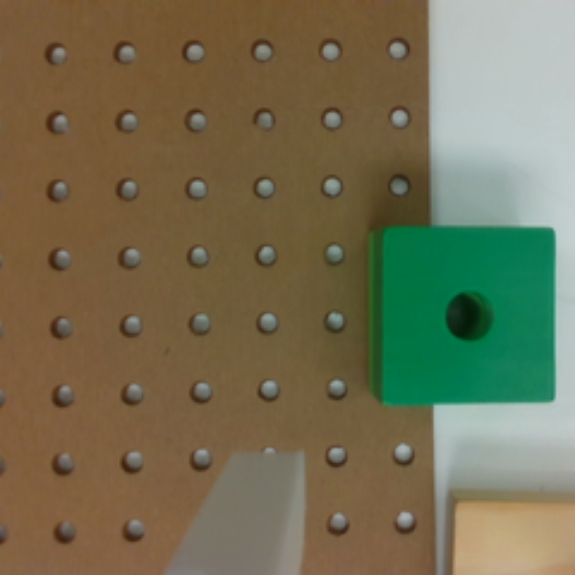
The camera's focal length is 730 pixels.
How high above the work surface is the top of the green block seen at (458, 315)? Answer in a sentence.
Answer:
It reaches 0.034 meters.
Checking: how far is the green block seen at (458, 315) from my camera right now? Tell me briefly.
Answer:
Maybe 0.269 meters.
